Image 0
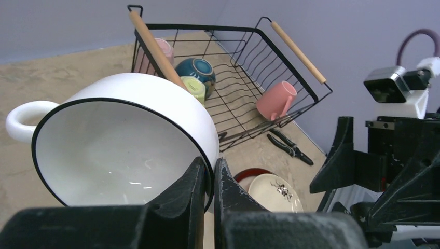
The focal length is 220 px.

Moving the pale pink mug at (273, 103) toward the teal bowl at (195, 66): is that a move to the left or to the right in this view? left
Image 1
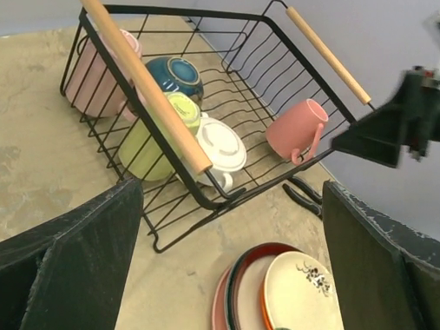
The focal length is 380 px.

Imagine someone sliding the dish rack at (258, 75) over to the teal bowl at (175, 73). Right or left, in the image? left
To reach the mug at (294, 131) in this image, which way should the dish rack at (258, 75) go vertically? down
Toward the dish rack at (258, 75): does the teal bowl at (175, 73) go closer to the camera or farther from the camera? farther
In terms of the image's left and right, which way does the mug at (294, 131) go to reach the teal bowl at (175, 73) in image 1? left
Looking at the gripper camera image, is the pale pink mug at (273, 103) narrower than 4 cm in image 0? No
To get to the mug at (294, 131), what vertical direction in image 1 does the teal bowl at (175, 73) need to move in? down
